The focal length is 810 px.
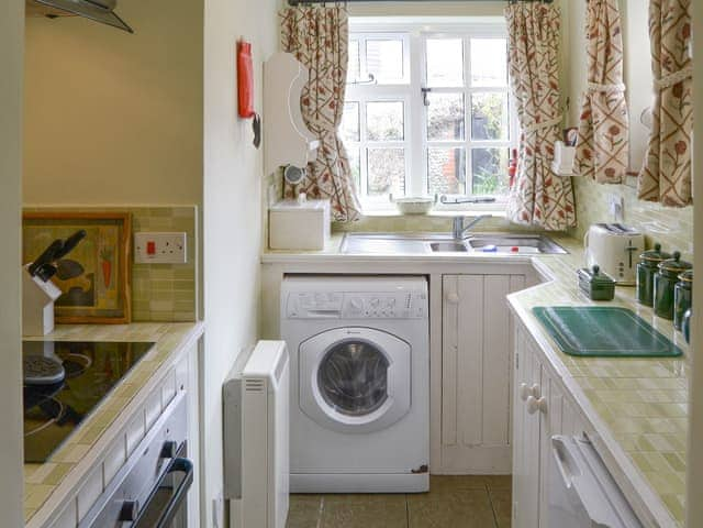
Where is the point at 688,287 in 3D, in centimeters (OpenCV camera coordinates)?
(90, 6, 218)

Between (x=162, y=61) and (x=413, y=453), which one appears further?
(x=413, y=453)

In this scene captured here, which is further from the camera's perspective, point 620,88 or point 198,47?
point 620,88

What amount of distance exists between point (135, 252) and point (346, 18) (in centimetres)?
211

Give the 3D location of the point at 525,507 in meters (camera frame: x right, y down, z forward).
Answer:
(0.53, 0.74, 2.46)

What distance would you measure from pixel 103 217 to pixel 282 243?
1.43 metres

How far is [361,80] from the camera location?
4.31m

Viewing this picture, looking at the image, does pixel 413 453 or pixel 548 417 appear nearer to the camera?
pixel 548 417

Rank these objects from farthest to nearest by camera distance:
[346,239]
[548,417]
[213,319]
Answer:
[346,239] > [213,319] > [548,417]

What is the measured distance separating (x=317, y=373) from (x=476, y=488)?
0.85m

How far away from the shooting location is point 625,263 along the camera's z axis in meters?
2.92

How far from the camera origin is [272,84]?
3611mm

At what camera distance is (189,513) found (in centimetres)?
222

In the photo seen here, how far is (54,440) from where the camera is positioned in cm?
143

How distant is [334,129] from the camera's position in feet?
13.3

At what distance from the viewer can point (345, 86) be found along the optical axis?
405 centimetres

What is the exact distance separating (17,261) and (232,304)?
2.06 m

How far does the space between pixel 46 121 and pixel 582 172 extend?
2.03 meters

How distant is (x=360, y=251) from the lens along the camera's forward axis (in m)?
3.73

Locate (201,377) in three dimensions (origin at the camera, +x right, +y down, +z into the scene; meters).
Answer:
(-0.44, 0.33, 2.37)

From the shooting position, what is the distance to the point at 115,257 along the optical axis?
7.72 ft

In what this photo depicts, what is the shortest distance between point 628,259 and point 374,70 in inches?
76.1

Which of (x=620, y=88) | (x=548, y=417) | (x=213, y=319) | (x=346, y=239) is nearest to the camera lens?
(x=548, y=417)
